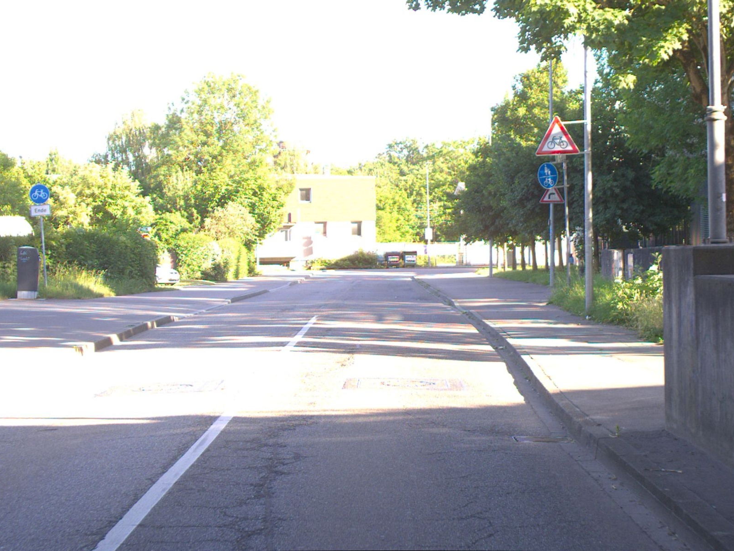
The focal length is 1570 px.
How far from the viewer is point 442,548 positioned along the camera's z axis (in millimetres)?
8313

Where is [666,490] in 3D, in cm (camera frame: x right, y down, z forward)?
(181, 128, 944)

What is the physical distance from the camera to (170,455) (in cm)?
1203

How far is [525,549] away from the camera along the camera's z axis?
829 cm

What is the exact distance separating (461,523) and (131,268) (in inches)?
1837

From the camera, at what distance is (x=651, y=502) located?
9746mm

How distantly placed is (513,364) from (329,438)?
8.39 meters

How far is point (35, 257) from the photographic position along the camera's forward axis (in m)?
50.4

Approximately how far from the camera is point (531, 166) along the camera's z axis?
180 ft

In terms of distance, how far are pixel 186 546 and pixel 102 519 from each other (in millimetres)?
1072

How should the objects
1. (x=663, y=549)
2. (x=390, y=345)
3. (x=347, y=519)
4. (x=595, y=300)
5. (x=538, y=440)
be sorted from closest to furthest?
(x=663, y=549) → (x=347, y=519) → (x=538, y=440) → (x=390, y=345) → (x=595, y=300)

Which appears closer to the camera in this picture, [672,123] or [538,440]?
[538,440]

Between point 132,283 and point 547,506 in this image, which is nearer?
point 547,506

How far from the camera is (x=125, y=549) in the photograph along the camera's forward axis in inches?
325

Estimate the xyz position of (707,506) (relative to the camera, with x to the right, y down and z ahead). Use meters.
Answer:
(1.92, 1.29, 8.83)

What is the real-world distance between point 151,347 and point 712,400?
54.4 ft

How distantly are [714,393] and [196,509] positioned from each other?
361 cm

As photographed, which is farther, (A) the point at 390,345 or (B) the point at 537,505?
(A) the point at 390,345

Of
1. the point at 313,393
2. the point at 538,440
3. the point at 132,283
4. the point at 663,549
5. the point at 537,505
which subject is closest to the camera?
the point at 663,549

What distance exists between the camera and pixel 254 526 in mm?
8943

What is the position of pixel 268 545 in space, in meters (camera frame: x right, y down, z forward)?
(-0.52, 1.43, 8.39)

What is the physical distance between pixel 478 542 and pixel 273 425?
5635 millimetres

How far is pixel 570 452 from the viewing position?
12606mm
